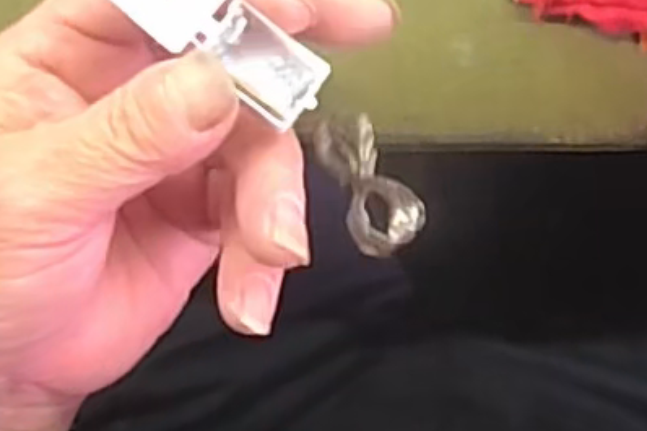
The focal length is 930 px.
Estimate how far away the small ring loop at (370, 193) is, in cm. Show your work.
Edges: (318, 118), (404, 248)
Real size: about 4.1 cm
Apparent size = sqrt((404 - 318)^2 + (248 - 118)^2) = 156 px
Distance = focal length * real size / apparent size = 930 * 4.1 / 156 = 24.4 cm
